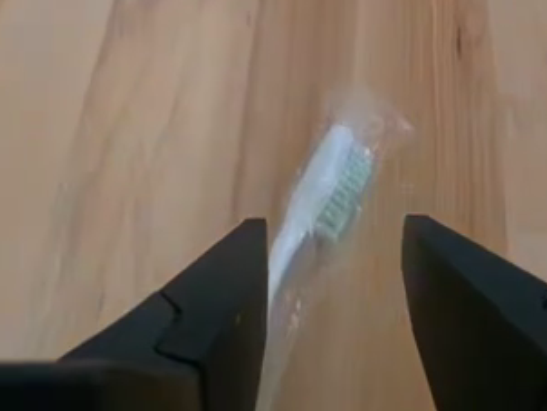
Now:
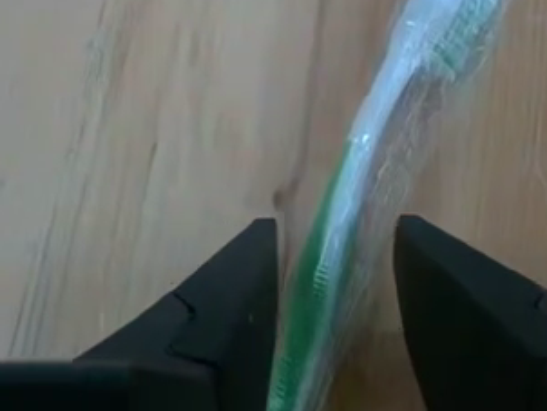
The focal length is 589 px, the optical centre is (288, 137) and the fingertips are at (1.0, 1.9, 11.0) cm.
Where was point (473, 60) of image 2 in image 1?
[351, 222]
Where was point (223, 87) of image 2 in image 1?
[159, 249]
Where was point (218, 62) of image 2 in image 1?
[155, 227]
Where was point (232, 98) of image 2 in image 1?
[165, 257]
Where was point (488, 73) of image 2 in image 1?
[363, 231]
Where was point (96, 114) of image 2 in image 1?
[56, 270]
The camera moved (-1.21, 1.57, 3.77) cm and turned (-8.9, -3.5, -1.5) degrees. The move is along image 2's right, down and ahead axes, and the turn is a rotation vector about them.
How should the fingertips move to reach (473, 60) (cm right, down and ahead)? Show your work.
In image 1: (351, 222)
Lens distortion: small
Corrected for the turn = (351, 222) rotated by (8.9, 3.5, 1.5) degrees = (386, 132)
Parallax in x = 386 − 473 = -87 px
Pixels from centre = 386 − 288 = 98 px
Depth = (focal length × move right − pixels from centre × move ahead) ÷ parallax = (589 × (-1.21) − 98 × 3.77) ÷ (-87) = (-712.69 − 369.46) ÷ (-87) = -1082.15 ÷ (-87) = 12.4 cm
Right of the camera = (x − centre x) × depth ÷ focal length = (473 − 288) × 12.4 ÷ 589 = 3.9 cm
Down from the camera = (y − centre y) × depth ÷ focal length = (60 − 137) × 12.4 ÷ 589 = -1.6 cm
Offset = (right, down, depth) − fingertips = (3.9, -1.6, 12.4) − (1.0, 1.9, 11.0) = (2.9, -3.5, 1.4) cm
Would closing now pinch that exact spot? no
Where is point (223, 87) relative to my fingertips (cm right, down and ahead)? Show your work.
In image 1: (159, 249)
Lens distortion: small
Corrected for the turn = (159, 249) rotated by (8.9, 3.5, 1.5) degrees = (197, 153)
Parallax in y = 153 − 87 = 66 px
Pixels from centre = 153 − 137 = 16 px
Depth = (focal length × move down − pixels from centre × move ahead) ÷ parallax = (589 × 1.57 − 16 × 3.77) ÷ 66 = (924.73 − 60.32) ÷ 66 = 864.41 ÷ 66 = 13.1 cm
Right of the camera = (x − centre x) × depth ÷ focal length = (223 − 288) × 13.1 ÷ 589 = -1.4 cm
Down from the camera = (y − centre y) × depth ÷ focal length = (87 − 137) × 13.1 ÷ 589 = -1.1 cm
Offset = (right, down, depth) − fingertips = (-1.4, -1.1, 13.1) − (1.0, 1.9, 11.0) = (-2.4, -3.0, 2.1) cm
Would closing now pinch that exact spot? no
